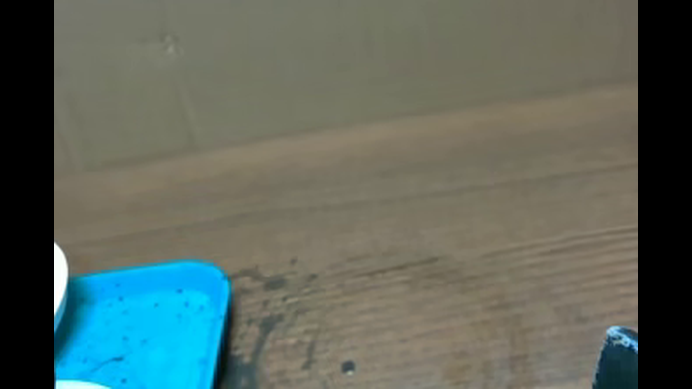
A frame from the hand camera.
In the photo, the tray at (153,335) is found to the left of the gripper.
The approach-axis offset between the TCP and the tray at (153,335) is 21.7 cm.
